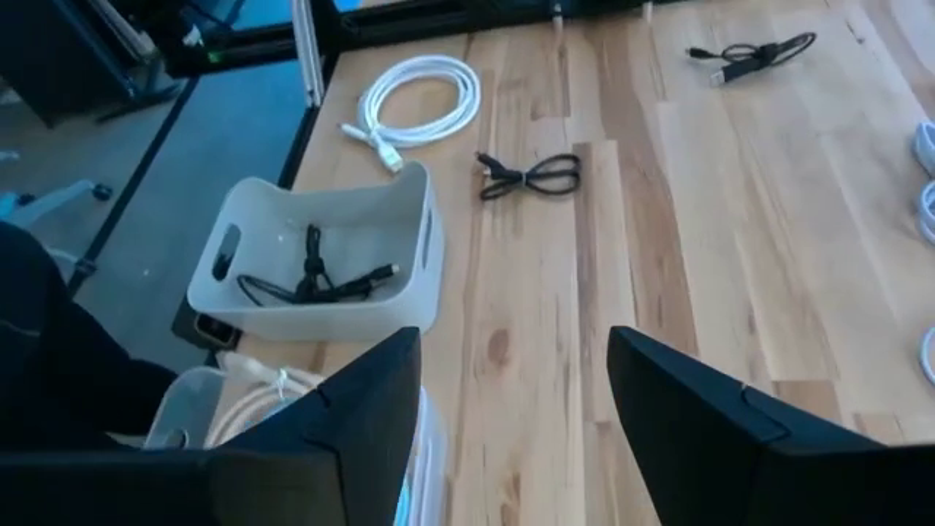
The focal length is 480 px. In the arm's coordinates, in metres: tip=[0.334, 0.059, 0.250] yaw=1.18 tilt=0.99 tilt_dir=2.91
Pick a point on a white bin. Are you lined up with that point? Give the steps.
White bin: pixel (322, 256)
Going straight down, the gripper lands at: (584, 510)
Offset right in the image ≈ -0.229 m
Offset up in the image ≈ 0.230 m
Image right, in the arm's axes = (cos(yaw), sin(yaw)) = (cos(1.18), sin(1.18)) = (0.381, 0.925)
Image up, in the arm's axes = (-sin(yaw), cos(yaw)) = (-0.925, 0.381)
Move = offset right * image right + offset up * image up = -0.229 * (0.381, 0.925) + 0.230 * (-0.925, 0.381) = (-0.300, -0.124) m
New position = tip + move = (0.334, 0.059) + (-0.300, -0.124) = (0.034, -0.065) m
Length of the move = sqrt((-0.300)^2 + (-0.124)^2) = 0.325 m
Lined up (within 0.02 m)? 0.325 >= 0.02, so no
